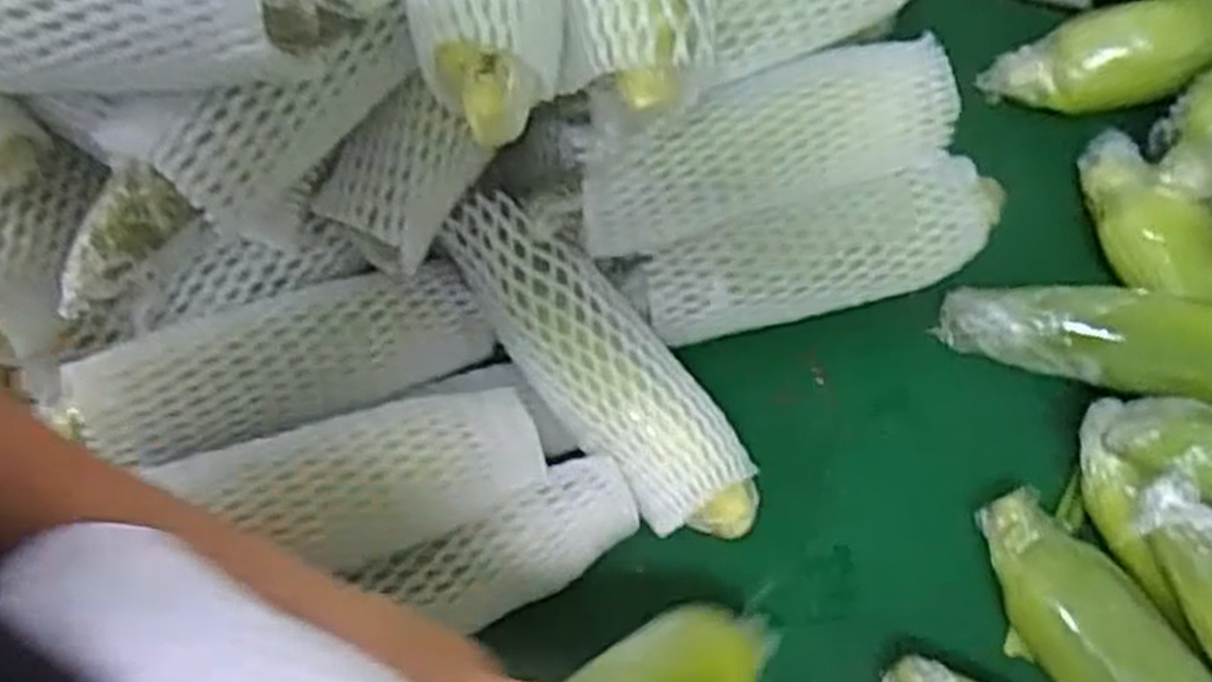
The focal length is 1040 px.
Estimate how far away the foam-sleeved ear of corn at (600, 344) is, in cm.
54.6
